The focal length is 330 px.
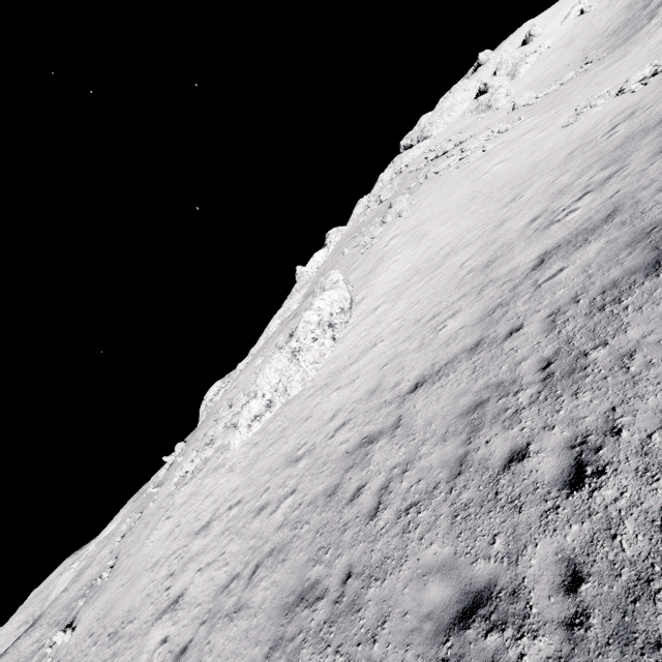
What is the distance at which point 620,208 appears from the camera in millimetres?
9898

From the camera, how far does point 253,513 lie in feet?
39.2

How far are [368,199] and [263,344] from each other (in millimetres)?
41566

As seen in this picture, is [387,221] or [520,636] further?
[387,221]

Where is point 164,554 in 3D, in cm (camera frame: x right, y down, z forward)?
(-765, 1032, 1525)

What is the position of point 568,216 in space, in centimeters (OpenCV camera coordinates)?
(866, -417, 1207)

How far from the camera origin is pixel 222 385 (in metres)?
37.6

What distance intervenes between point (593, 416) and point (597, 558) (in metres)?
2.15

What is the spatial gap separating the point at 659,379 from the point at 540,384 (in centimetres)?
187

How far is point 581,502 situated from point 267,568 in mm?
7865

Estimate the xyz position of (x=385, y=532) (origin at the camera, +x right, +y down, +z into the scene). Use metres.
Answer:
(1.08, 4.02, 6.61)

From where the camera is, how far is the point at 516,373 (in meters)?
7.30

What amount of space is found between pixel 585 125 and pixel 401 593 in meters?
25.6

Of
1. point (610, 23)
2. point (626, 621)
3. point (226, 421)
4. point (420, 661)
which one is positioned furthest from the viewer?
point (610, 23)

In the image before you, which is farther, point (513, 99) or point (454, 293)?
point (513, 99)

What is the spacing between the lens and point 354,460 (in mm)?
9680

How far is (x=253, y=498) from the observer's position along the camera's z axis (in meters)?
12.9

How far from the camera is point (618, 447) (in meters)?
4.51

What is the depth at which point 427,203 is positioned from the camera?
28.1 metres

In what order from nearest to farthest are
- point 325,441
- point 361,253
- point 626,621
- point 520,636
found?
point 626,621 < point 520,636 < point 325,441 < point 361,253

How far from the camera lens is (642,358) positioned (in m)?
5.30

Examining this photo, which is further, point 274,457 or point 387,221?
point 387,221

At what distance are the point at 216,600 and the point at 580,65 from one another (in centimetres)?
6038
